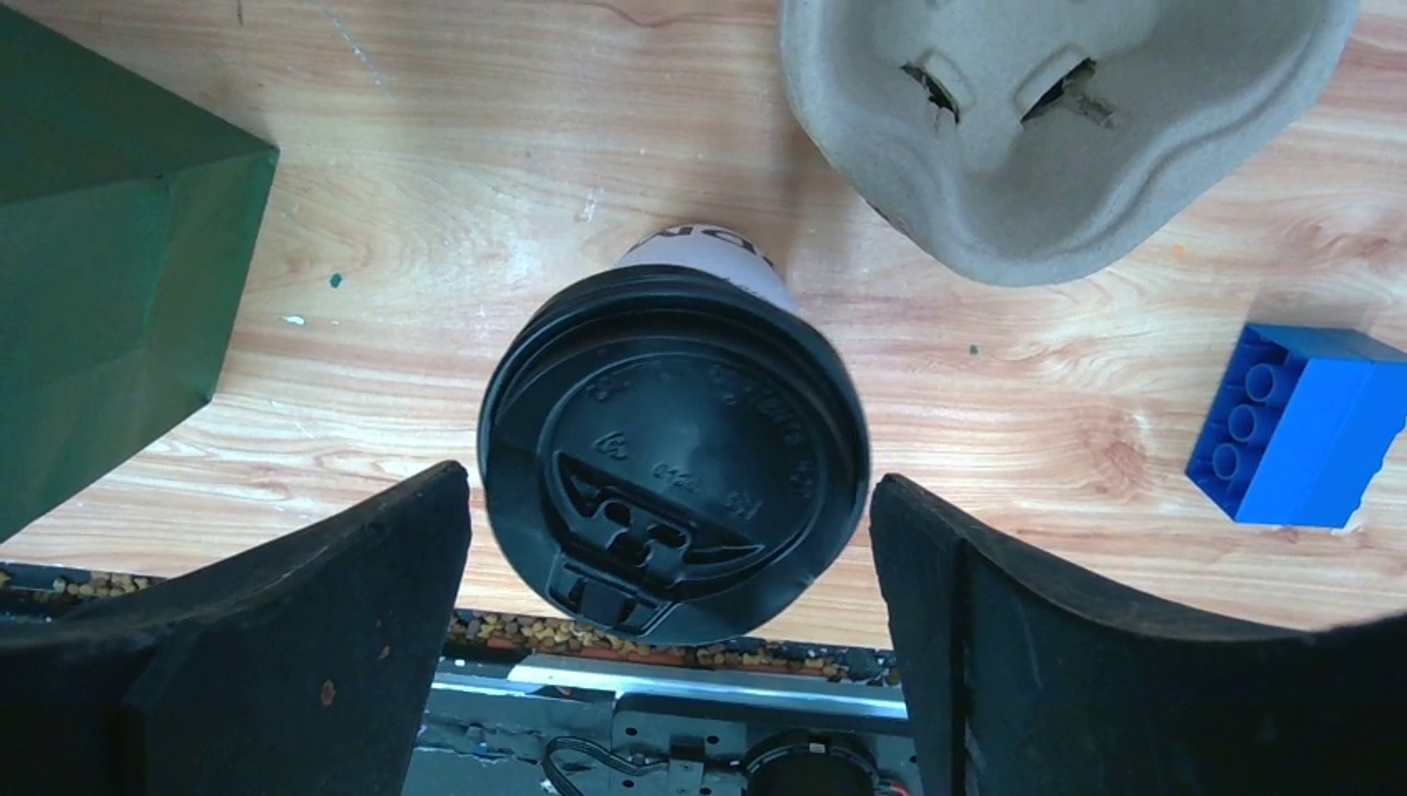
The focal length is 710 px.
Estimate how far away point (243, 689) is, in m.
0.076
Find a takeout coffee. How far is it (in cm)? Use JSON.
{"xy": [671, 448], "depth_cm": 13.6}
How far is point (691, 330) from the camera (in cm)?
12.8
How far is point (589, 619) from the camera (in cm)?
15.0
